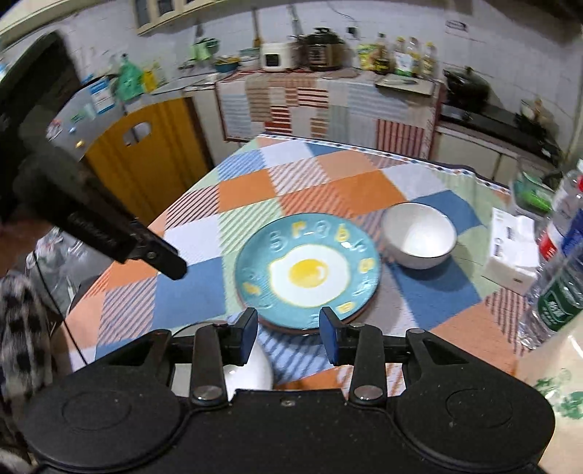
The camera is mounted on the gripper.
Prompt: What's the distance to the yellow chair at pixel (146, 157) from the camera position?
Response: 661 millimeters

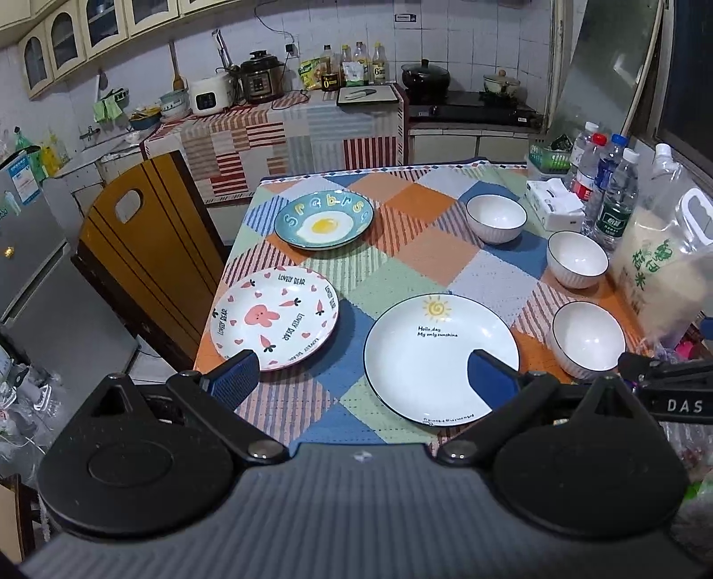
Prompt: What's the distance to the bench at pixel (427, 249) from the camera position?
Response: 596 millimeters

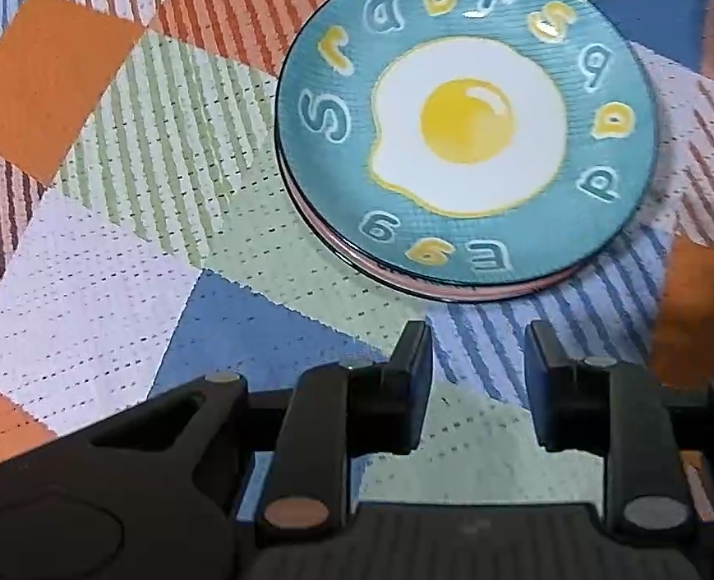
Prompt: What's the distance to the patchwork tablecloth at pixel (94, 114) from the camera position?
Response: 351 millimeters

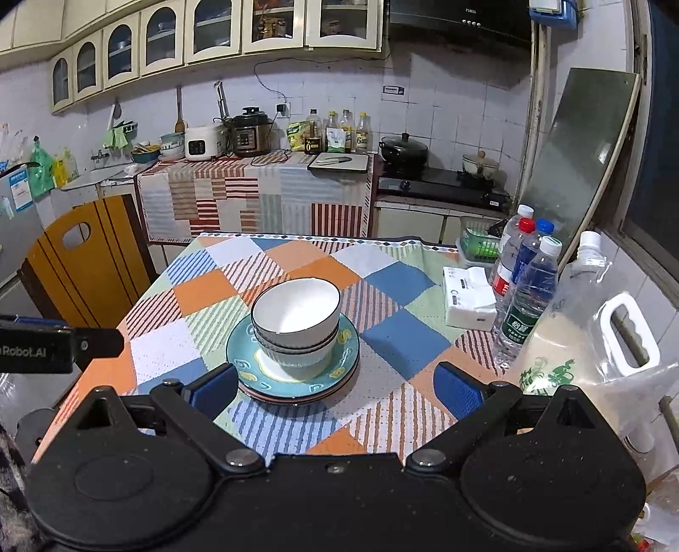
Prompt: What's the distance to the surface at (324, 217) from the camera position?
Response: 1514 millimeters

